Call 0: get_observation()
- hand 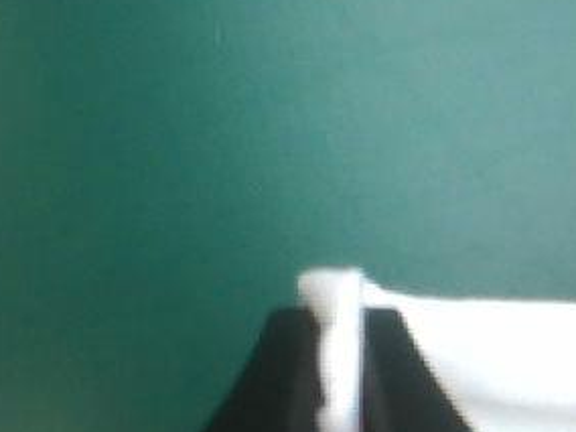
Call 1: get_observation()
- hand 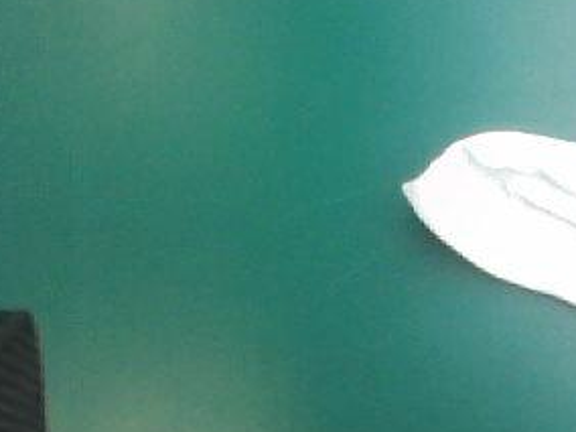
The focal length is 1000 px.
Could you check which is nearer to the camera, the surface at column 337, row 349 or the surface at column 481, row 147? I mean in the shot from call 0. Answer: surface at column 337, row 349
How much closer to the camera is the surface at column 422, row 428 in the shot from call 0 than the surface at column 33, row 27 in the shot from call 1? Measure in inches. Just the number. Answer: 11.7
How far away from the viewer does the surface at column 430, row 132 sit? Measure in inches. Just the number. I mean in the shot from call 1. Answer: 13.5
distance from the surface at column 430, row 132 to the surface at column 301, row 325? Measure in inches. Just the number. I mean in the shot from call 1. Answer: 3.1
